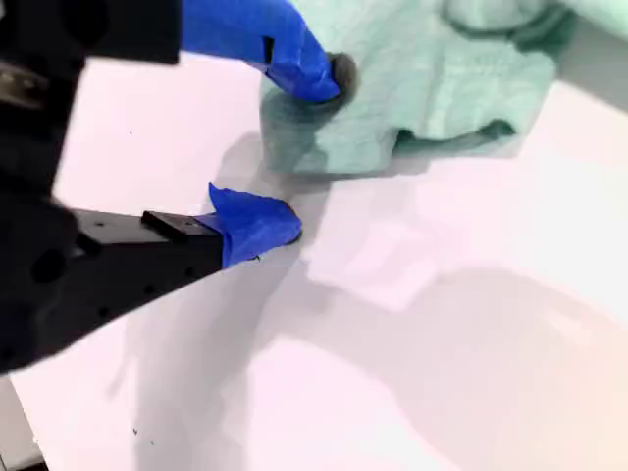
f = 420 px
Depth to the spot at 572,37, please. [centimeters]
Answer:
10.0 cm
What is the distance between the camera and the spot at 575,77, in centimeters?
Answer:
9.8 cm
depth from camera for the spot at 498,71
[centimeters]
Answer:
10.3 cm
Say whether the spot at 582,29 is located less than 6 cm from the camera that shot this. True or false?
Answer:
False
What's the depth to the spot at 561,292, in centimeters?
Answer:
8.9 cm
